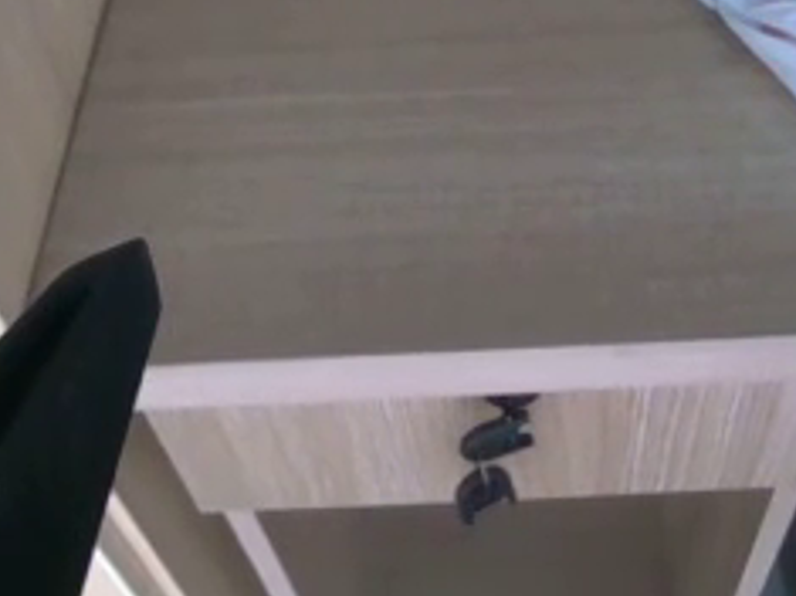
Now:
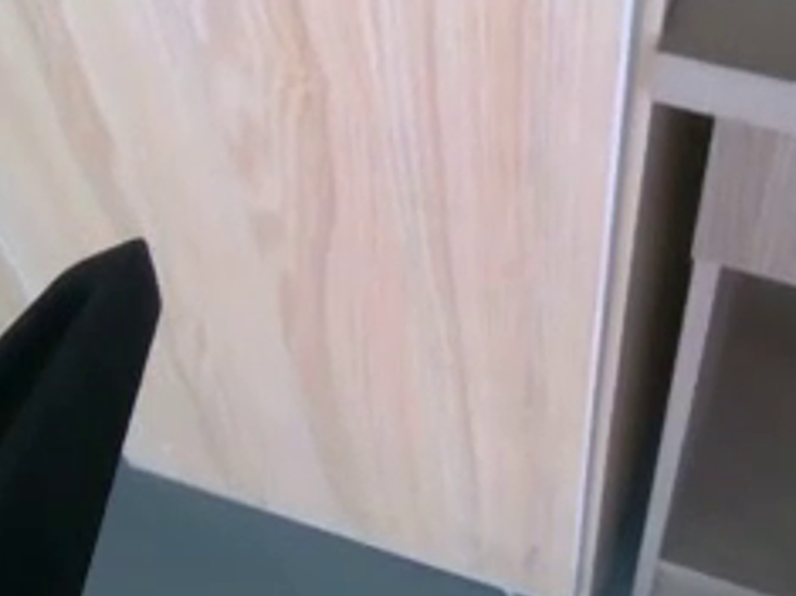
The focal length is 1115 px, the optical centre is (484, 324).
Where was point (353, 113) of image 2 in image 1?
out of view
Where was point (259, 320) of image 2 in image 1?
out of view
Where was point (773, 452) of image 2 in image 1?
[450, 557]
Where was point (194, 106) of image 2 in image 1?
out of view
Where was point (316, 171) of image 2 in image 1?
out of view
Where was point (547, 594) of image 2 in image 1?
out of view
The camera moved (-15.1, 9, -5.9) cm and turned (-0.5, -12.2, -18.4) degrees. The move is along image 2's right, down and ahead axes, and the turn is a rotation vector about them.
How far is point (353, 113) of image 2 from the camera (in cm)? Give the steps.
Match in image 1: out of view, so can't triangulate
Depth by eye ≈ 56.1 cm
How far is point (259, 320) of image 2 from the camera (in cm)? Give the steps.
Match in image 1: out of view, so can't triangulate
Depth by eye ≈ 76.2 cm
